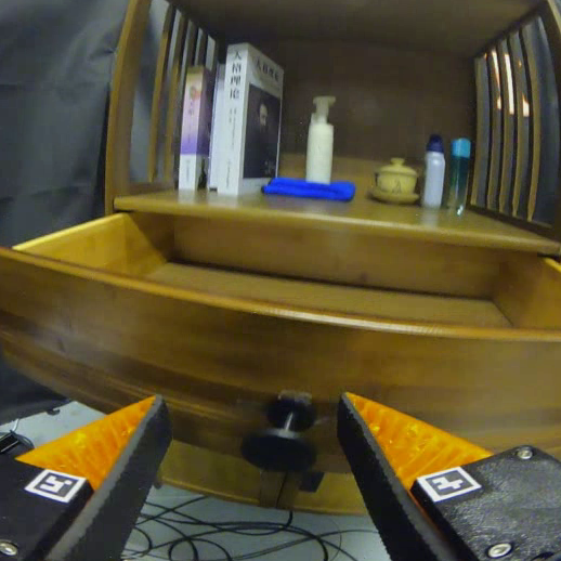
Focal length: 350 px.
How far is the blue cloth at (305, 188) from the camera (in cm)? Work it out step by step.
Actual size ≈ 14.2 cm
Opposite edges: (264, 186), (355, 192)
Apparent size = √((355 − 264)² + (192 − 186)²) = 91 px
Distance = focal length × actual size ÷ apparent size = 350 × 14.2 ÷ 91 = 54.6 cm
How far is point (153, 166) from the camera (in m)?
0.482
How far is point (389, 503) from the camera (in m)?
0.069
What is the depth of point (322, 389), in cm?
17.6
